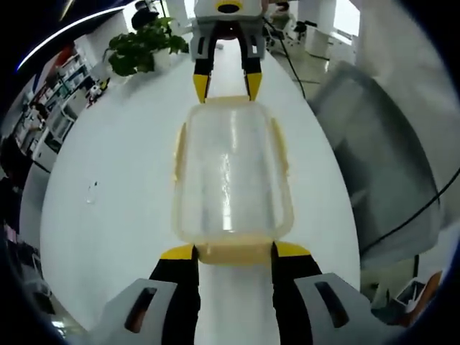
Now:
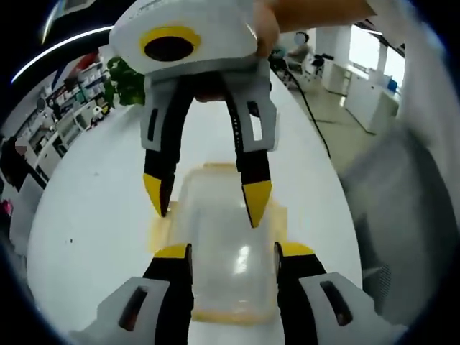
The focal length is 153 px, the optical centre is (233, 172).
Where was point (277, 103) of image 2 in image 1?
hidden
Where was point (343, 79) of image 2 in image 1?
[326, 44]
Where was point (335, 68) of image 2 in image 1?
[317, 34]
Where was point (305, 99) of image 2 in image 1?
[291, 64]
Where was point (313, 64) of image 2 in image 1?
[296, 30]
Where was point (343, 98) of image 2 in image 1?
[327, 62]
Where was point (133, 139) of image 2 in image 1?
[144, 96]
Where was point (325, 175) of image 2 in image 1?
[297, 100]
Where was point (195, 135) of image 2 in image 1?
hidden
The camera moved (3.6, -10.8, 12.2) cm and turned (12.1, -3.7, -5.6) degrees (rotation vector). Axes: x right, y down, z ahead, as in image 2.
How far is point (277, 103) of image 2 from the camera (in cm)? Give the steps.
Same point in image 1: hidden, so can't triangulate
Estimated depth ≈ 46.6 cm
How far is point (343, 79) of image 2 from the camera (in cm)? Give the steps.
Same point in image 1: (326, 44)
Lens distortion: too large to triangulate
Estimated depth ≈ 220.1 cm
